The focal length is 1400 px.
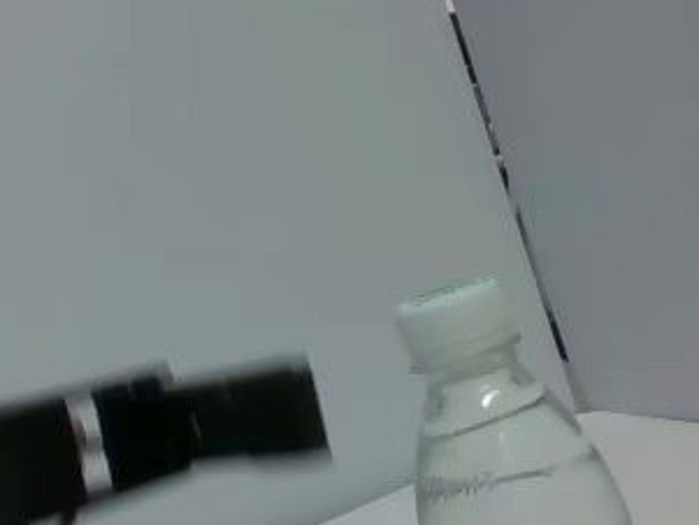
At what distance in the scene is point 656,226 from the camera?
82.2cm

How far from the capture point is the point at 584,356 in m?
0.936

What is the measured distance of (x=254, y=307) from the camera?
2.882 feet

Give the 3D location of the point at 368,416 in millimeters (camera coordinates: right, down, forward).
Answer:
(12, 99, 906)

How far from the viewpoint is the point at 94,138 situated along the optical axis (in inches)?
33.09

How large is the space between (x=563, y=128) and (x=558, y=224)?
6.9 cm

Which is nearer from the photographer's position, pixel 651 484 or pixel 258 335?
pixel 651 484

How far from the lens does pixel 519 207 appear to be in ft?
3.082

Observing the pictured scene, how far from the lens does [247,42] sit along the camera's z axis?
2.867 feet

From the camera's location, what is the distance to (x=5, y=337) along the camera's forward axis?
0.825 meters

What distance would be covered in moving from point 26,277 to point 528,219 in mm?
329

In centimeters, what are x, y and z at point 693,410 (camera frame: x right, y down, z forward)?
(20.2, 8.7, 85.3)

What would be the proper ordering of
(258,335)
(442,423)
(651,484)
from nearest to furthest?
(442,423) < (651,484) < (258,335)

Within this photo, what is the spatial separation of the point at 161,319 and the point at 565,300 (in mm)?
267

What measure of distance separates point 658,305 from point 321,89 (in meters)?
0.245

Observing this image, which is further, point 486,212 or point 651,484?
point 486,212

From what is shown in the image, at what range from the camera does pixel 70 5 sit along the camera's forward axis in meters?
0.834

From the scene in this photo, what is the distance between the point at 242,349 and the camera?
87.6 cm

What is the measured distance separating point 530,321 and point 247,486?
0.220 metres

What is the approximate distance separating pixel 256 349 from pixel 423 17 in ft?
0.796

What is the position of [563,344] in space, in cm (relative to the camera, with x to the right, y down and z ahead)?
(14.2, 5.5, 95.2)

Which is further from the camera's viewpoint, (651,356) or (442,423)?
(651,356)

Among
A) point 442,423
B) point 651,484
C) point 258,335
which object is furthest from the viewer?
point 258,335
